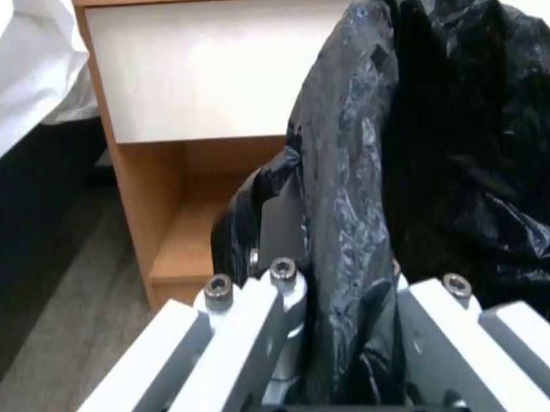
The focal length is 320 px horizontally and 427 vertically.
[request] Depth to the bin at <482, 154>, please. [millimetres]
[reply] 185 mm
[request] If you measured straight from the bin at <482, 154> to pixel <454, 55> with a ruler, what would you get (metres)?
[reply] 0.056 m
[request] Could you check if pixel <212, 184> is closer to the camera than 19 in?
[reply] no
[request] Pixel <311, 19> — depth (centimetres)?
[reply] 41.2 cm
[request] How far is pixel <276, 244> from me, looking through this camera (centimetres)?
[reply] 11.2 cm
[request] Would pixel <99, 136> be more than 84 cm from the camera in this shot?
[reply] no
